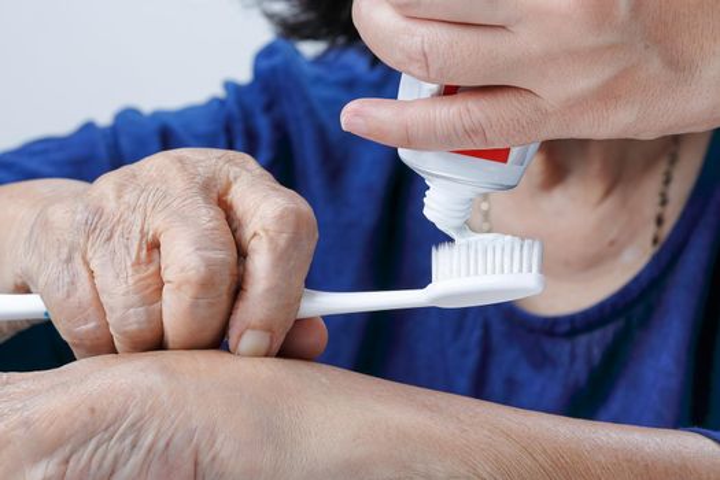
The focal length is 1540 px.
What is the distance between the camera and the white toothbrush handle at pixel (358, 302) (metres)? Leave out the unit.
0.424

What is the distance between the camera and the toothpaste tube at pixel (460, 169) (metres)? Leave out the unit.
0.417

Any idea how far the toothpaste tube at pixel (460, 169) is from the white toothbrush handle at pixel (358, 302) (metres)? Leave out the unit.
0.046

